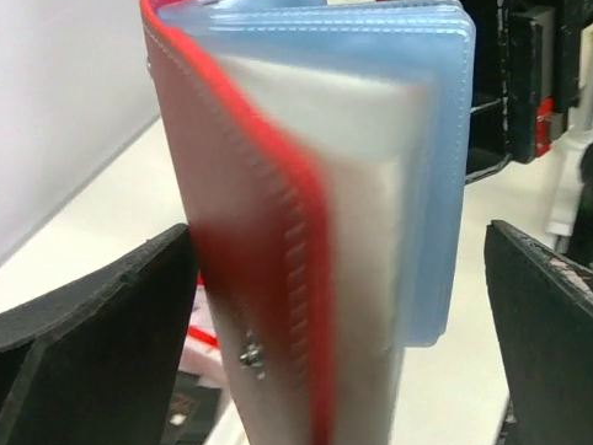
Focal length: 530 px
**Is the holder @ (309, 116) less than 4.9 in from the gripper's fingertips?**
Yes

